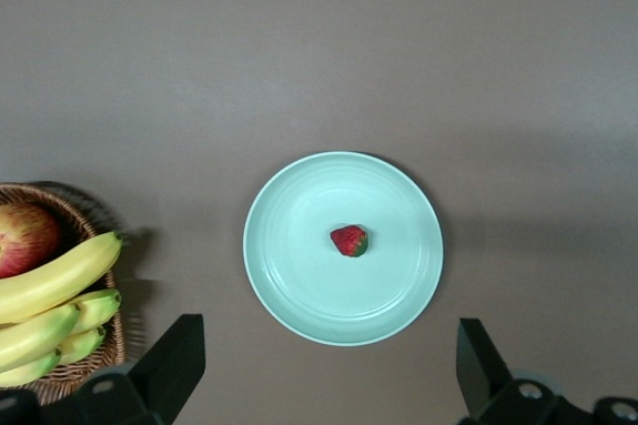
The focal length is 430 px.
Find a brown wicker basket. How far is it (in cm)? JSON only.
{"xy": [101, 358], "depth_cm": 48.1}
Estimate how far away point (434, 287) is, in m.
0.420
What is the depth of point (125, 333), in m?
0.488
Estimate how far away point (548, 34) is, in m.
0.401
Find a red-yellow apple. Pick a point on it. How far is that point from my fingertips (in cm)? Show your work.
Where the fingertips would meet: at (331, 342), depth ~ 16.4 cm
Red-yellow apple: at (22, 238), depth ~ 41.1 cm
Ahead = object depth - fingertip depth = 41.1 - 16.4 = 24.7 cm
Right of the fingertips ~ -31.3 cm
Down from the fingertips ~ -0.6 cm
Straight-line distance = sqrt(ahead**2 + right**2 + down**2) = sqrt(24.7**2 + (-31.3)**2 + (-0.6)**2) = 39.9 cm
